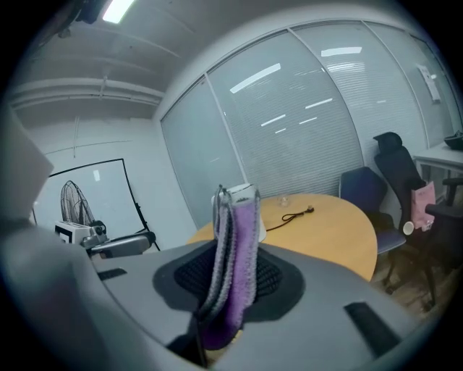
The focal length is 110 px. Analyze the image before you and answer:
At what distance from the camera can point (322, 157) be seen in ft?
2.331

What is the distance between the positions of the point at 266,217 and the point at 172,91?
2.060 m

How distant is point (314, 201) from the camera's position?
0.583 m

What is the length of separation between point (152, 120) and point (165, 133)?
19.59 inches

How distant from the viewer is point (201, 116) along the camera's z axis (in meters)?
1.135

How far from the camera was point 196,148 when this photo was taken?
127.5 cm

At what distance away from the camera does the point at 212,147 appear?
116.9cm

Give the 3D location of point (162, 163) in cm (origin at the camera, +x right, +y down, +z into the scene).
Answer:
(-106.5, -32.7, 150.0)

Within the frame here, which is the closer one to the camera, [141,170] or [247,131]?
[247,131]

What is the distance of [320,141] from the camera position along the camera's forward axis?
68.9 cm

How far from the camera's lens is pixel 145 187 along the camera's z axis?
1300 millimetres

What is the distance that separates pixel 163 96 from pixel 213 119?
1.217 meters

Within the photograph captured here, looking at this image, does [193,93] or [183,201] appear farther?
[183,201]

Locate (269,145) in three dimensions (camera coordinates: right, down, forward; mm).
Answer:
(330, -344, 896)

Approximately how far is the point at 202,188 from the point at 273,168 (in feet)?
2.940

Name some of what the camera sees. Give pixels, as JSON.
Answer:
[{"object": "purple cloth", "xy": [239, 247]}]

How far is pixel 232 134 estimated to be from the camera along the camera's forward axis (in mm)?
1028

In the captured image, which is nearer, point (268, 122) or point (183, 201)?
point (268, 122)
